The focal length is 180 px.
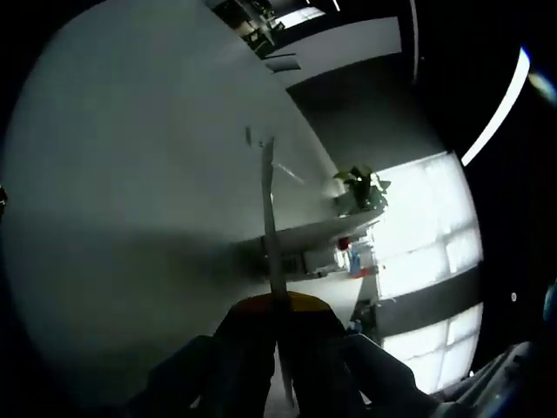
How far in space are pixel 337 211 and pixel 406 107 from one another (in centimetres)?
256.6

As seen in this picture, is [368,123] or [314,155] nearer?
[314,155]

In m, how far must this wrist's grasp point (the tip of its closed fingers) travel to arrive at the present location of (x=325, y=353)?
0.077

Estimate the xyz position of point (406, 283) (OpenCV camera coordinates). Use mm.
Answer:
(1687, 1017, 1950)

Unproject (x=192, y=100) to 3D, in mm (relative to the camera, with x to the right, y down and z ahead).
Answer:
(-134, -161, 217)

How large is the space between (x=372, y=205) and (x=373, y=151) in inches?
68.65

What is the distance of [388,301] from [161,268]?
2724 millimetres

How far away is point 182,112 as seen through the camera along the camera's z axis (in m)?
0.195

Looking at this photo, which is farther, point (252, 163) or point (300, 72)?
point (300, 72)

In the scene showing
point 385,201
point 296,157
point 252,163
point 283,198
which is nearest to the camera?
point 252,163

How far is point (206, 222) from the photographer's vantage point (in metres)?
0.198

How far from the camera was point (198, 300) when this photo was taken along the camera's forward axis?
15.4cm

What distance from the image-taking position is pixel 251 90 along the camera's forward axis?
435 mm

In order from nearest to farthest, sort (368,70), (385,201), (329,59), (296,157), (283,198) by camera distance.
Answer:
1. (283,198)
2. (296,157)
3. (385,201)
4. (329,59)
5. (368,70)

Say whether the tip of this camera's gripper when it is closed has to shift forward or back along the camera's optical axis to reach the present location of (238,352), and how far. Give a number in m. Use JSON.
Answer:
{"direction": "back", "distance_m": 0.074}

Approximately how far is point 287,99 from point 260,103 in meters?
0.429

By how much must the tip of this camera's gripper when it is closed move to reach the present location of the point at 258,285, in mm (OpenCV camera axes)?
(-31, 59, 123)

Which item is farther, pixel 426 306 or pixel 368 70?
pixel 368 70

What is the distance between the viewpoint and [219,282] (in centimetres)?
18.7

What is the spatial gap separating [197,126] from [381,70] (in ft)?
12.270

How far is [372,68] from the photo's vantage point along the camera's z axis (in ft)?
7.759

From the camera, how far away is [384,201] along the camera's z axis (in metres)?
1.045

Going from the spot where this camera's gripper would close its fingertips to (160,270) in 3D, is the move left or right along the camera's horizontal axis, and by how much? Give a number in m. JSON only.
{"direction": "left", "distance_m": 0.104}

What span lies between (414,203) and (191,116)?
8.840ft

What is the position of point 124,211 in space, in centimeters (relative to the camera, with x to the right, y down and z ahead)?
(-13.2, 0.2, 11.3)

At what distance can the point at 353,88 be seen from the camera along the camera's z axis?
8.216 ft

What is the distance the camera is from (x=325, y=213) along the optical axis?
2.498 feet
